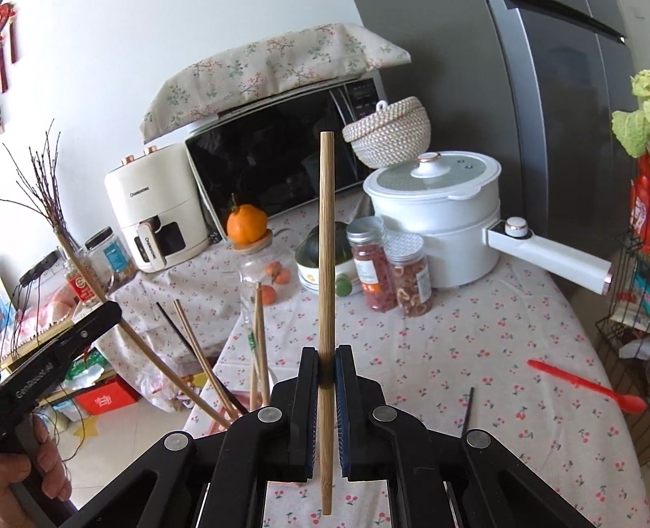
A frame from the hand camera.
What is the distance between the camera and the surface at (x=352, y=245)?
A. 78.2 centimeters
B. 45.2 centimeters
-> B
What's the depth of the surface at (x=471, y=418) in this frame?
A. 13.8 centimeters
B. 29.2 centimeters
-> B
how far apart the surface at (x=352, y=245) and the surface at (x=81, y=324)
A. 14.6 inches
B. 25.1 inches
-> A
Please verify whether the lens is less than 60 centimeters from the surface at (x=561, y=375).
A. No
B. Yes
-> B
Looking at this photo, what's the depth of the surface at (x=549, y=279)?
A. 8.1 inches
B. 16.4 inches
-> B
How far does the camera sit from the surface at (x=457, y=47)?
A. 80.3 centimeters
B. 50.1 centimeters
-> B
